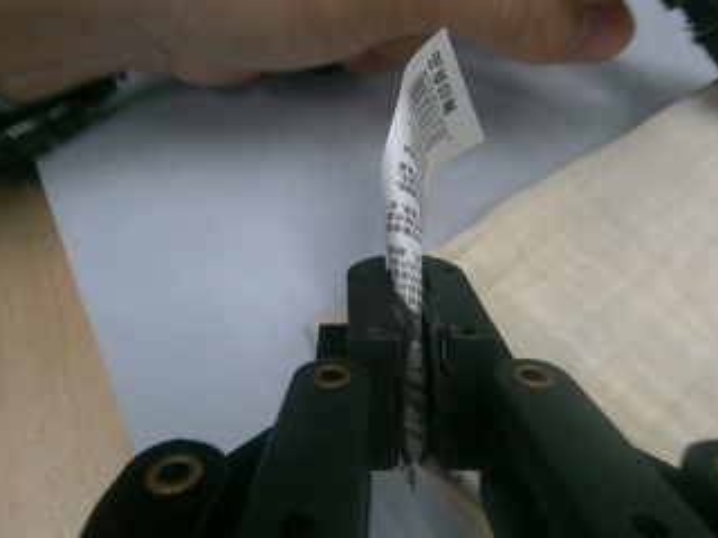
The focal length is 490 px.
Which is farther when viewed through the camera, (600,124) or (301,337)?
(600,124)

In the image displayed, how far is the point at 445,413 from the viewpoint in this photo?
0.07 m

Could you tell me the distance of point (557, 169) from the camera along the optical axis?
0.488 ft

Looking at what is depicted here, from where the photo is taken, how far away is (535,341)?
0.10 meters

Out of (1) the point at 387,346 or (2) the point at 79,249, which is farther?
(2) the point at 79,249

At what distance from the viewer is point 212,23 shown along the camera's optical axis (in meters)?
0.12

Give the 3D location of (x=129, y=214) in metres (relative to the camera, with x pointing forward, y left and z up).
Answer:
(0.146, 0.069, 0.017)

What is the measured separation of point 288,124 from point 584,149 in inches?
3.75

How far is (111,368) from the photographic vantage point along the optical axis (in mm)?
125

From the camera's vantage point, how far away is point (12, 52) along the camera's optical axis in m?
0.13

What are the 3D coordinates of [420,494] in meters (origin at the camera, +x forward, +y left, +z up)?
(0.088, -0.011, -0.041)

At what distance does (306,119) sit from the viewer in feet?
0.53

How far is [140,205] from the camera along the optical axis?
0.485ft

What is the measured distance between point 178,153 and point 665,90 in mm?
162

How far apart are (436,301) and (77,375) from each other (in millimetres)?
106

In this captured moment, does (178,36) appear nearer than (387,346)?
No
